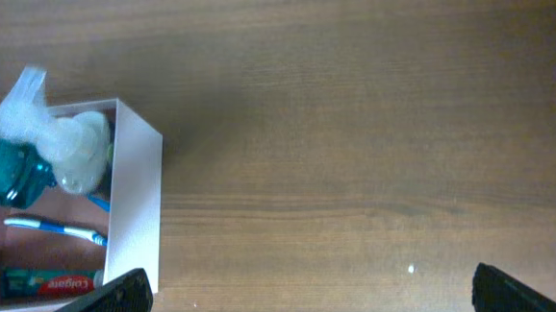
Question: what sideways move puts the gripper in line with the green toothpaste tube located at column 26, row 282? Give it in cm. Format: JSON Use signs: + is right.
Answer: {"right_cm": -30.4}

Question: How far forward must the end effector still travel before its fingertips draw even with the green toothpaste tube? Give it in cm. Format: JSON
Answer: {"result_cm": 18.6}

